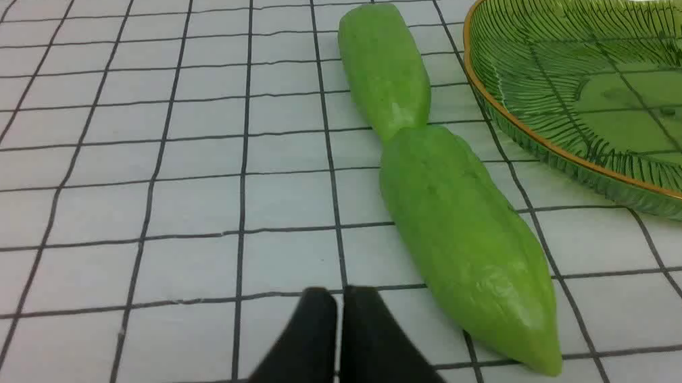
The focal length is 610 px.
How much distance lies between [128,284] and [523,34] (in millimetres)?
297

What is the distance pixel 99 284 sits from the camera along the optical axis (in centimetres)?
27.3

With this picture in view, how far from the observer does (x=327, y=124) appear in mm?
362

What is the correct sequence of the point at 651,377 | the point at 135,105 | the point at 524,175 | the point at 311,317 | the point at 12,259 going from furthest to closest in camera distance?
the point at 135,105 → the point at 524,175 → the point at 12,259 → the point at 651,377 → the point at 311,317

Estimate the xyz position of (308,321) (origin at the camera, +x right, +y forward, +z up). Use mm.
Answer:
(-5, 99, -21)

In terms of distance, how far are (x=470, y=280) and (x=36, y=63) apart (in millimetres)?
333

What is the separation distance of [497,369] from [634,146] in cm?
17.1

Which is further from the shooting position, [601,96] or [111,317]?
[601,96]

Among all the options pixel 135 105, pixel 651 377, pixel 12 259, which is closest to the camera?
pixel 651 377

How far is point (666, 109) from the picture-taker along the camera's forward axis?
368 mm

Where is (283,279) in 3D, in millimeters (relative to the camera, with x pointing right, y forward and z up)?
(-26, 278, -40)

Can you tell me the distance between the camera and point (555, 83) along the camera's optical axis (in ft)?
1.270

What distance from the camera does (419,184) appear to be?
0.876 feet

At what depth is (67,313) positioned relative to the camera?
0.262m

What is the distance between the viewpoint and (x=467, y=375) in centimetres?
24.5

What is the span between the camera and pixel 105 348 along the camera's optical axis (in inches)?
9.84

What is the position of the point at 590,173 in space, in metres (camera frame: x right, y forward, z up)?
(0.113, 0.281, 0.008)

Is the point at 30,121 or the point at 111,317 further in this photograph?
the point at 30,121

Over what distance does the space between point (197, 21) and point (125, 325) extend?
0.269 meters

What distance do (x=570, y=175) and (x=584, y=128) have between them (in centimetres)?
6.7

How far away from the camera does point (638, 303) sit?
270mm

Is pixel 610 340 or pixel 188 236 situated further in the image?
pixel 188 236
